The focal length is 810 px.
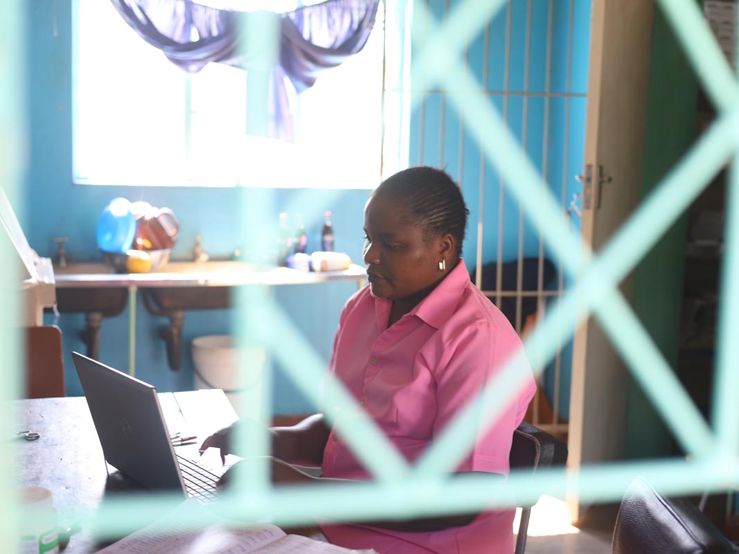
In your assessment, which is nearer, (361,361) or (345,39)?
(361,361)

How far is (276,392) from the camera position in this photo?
4.42 meters

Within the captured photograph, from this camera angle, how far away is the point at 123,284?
3.53 m

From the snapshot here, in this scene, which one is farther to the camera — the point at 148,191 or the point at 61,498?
the point at 148,191

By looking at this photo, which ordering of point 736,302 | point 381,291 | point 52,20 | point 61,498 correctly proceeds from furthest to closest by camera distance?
point 52,20
point 736,302
point 381,291
point 61,498

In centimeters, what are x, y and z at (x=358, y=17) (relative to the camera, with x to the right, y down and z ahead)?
(-6, -131, 406)

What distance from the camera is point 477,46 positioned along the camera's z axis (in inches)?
172

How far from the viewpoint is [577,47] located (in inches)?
166

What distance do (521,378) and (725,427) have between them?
7.04 feet

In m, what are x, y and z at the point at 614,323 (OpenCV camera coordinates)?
(0.95, 0.18, 3.11)

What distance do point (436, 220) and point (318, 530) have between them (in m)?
0.63

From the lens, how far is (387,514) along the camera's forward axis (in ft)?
4.47

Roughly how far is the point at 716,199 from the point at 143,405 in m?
3.46

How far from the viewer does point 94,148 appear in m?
4.11

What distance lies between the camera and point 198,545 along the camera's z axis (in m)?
1.09

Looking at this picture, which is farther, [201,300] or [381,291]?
[201,300]

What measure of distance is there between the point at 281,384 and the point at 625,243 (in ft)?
6.89

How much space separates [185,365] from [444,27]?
224cm

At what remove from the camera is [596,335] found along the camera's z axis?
3028 mm

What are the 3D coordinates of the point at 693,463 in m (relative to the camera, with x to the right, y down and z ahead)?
(1.18, 0.68, 2.92)

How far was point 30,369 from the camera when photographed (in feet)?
7.44

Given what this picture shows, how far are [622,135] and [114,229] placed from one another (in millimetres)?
2270

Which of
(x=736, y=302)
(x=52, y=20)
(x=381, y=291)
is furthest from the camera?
(x=52, y=20)
